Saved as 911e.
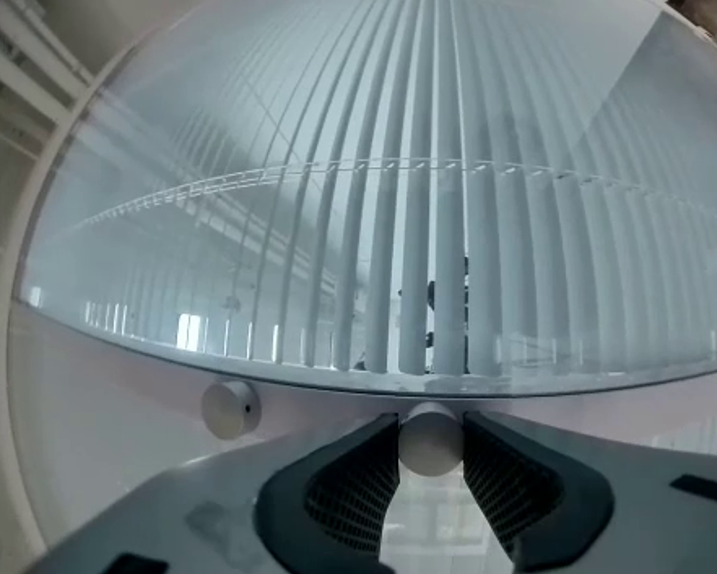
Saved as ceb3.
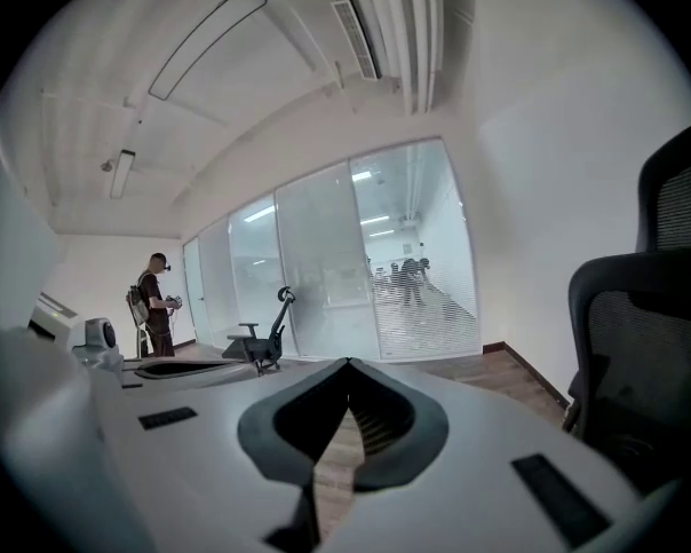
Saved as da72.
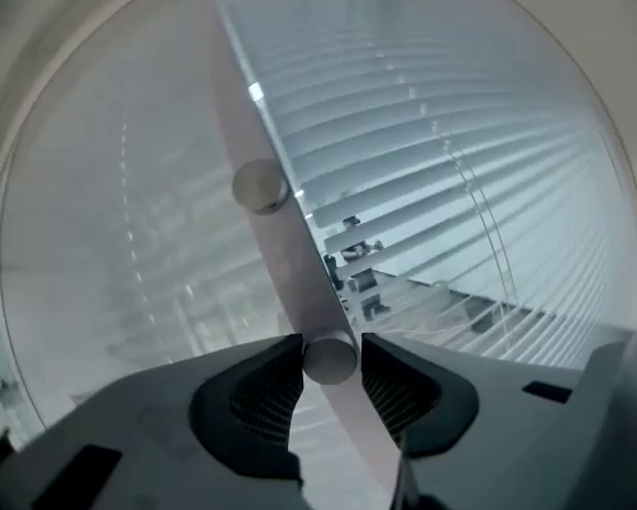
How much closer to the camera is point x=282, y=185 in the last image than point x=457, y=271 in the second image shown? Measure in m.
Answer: 1.420 metres.
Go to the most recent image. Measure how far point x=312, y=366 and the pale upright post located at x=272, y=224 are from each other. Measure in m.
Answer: 0.084 metres.
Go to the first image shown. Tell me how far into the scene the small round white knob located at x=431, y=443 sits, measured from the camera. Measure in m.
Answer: 0.094 metres.
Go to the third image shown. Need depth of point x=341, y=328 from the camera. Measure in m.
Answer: 0.113 metres.
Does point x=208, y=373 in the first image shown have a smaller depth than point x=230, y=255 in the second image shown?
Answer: Yes.
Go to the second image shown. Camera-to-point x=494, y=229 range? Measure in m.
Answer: 1.321 metres.
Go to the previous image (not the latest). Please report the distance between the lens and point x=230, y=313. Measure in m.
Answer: 2.700 metres.
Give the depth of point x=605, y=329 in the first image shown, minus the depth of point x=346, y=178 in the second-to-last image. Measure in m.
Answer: -1.731 metres.
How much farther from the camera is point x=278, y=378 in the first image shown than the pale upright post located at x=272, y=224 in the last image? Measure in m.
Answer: 0.028 metres.
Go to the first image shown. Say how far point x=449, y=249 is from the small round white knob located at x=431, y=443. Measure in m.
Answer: 0.107 metres.
